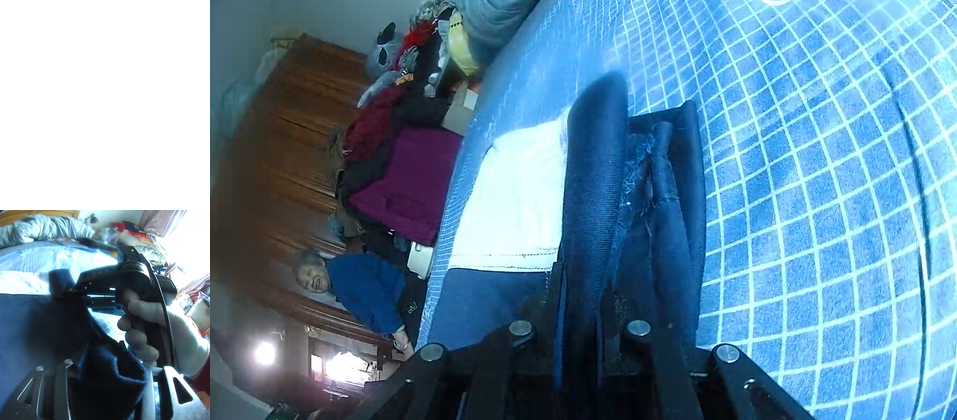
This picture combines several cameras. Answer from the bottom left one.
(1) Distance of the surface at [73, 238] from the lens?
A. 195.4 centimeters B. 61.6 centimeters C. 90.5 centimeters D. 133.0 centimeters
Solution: C. 90.5 centimeters
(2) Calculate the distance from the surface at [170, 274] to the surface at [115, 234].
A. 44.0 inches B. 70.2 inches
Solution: A. 44.0 inches
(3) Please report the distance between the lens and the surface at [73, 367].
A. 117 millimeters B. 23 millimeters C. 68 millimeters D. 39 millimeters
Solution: C. 68 millimeters
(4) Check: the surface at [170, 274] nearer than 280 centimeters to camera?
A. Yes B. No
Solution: A. Yes
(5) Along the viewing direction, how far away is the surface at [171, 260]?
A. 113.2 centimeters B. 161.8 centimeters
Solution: A. 113.2 centimeters
